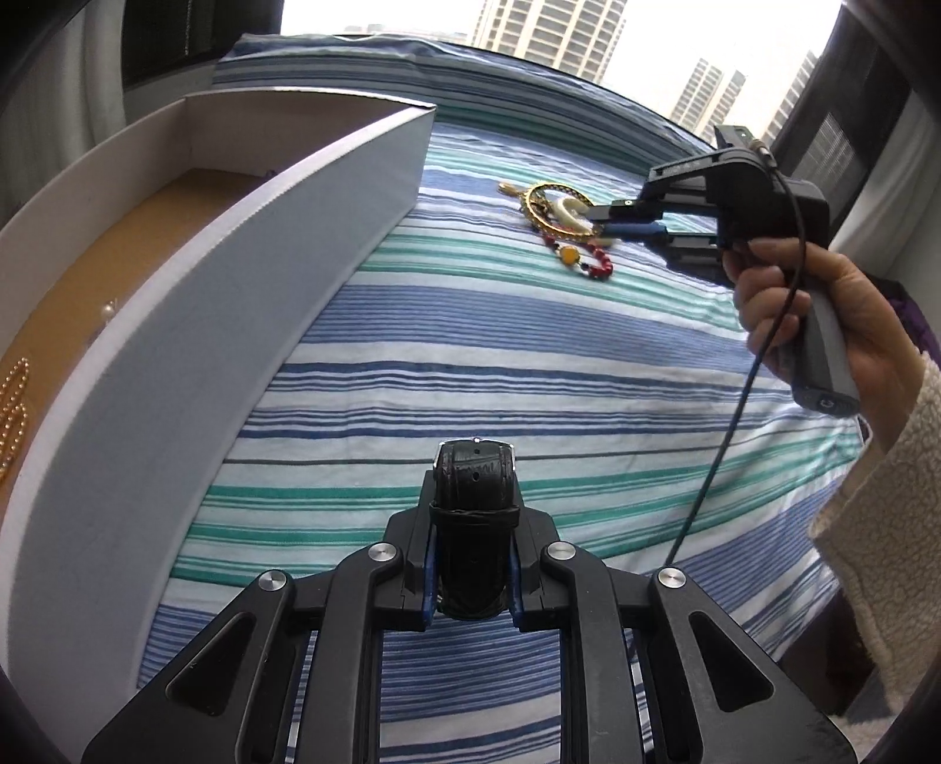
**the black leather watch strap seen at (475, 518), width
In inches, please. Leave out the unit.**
0.7

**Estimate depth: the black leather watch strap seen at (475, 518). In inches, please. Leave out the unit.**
3.2

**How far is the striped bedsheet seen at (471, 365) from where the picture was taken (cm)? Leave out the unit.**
22.2

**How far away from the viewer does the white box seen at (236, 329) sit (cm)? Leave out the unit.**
13.2

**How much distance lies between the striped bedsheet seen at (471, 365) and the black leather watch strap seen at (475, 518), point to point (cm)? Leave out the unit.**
14.8

